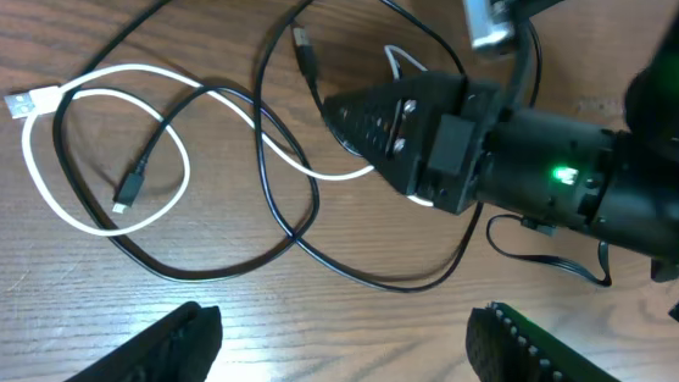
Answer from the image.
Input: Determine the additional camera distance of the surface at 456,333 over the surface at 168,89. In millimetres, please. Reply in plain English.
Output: With the surface at 168,89 set to zero depth, the surface at 456,333 sits at 107 millimeters.
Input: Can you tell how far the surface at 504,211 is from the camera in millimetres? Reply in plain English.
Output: From where the picture was taken, the surface at 504,211 is about 379 millimeters away.
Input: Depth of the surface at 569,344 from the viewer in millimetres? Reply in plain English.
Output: Seen from the camera, the surface at 569,344 lies at a depth of 429 millimeters.
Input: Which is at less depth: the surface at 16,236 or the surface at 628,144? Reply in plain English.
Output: Between the surface at 628,144 and the surface at 16,236, the nearer to the camera turns out to be the surface at 628,144.
